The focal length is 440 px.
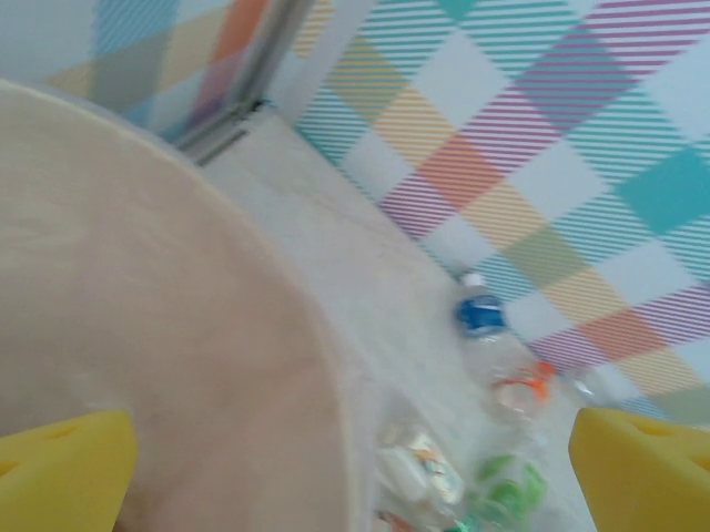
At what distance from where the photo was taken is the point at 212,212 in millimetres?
180

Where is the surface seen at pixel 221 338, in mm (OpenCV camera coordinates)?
(-65, 37, 224)

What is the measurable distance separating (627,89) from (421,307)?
35.5 centimetres

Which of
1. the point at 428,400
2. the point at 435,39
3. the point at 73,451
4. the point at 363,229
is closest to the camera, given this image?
the point at 73,451

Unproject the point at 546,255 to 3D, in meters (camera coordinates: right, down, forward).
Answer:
(0.280, -0.017, 0.614)

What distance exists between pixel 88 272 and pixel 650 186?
1.849 ft

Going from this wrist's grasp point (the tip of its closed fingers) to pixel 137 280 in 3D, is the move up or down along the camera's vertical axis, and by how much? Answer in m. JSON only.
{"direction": "up", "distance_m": 0.028}

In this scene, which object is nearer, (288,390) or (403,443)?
(288,390)

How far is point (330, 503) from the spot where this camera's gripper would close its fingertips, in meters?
0.080

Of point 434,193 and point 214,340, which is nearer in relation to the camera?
point 214,340

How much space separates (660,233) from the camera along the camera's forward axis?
52.5 cm

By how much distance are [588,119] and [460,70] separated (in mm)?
153

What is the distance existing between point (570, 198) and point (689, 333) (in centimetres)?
26.2

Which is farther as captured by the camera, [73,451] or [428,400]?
[428,400]

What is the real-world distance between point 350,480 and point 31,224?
188 millimetres

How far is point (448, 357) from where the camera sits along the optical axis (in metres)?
0.614

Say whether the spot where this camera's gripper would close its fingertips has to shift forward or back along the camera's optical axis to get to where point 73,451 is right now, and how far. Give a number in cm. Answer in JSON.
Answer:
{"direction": "back", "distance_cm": 2.0}

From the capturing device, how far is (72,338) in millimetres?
303

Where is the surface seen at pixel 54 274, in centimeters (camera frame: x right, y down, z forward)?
(-16.6, 0.4, 24.4)

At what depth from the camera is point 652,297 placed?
584mm

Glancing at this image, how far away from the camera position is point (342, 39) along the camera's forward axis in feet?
1.787

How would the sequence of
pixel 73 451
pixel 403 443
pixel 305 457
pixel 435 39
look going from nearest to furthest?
pixel 73 451 → pixel 305 457 → pixel 403 443 → pixel 435 39

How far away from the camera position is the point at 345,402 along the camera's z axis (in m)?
0.162

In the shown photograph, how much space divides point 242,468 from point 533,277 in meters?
0.553

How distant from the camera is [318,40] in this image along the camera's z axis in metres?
0.559

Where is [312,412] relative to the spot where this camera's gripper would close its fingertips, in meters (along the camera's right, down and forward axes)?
(-0.015, 0.023, 0.080)

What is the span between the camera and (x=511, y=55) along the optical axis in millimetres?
474
